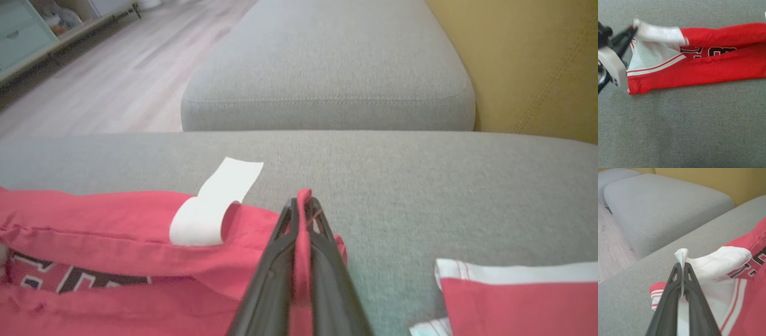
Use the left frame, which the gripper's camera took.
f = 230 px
- greater camera distance (point [201, 155], point [304, 77]): Point [304, 77]
- estimated depth of the yellow backrest located at [537, 70]: 28.7 centimeters
- point [179, 59] camera range: 141.8 centimeters
- more remote of point [171, 105] and point [200, 60]: Point [200, 60]
- point [163, 50] z distance from camera: 156.8 centimeters
- distance camera to point [125, 177]: 25.2 centimeters
- Euclidean point [125, 177]–the yellow backrest located at [537, 70]: 52.8 centimeters
